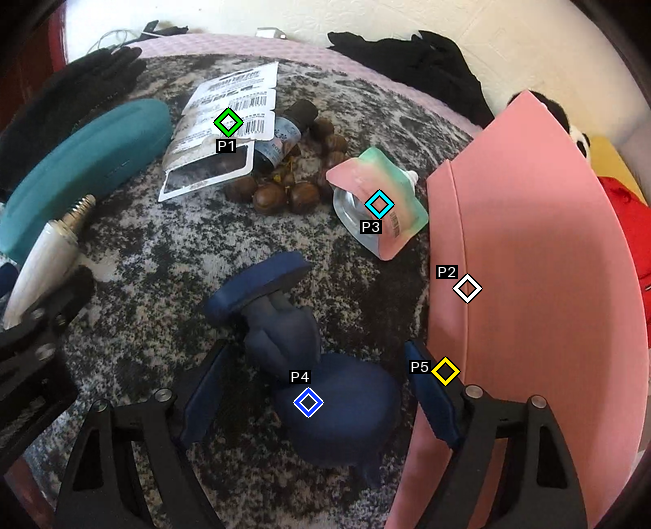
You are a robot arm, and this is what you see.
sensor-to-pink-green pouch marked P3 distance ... 149 millimetres
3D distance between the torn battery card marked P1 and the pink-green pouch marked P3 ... 112 millimetres
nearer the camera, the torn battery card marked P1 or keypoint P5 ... keypoint P5
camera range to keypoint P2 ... 127 millimetres
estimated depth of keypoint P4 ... 83 millimetres
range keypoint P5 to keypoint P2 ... 64 millimetres
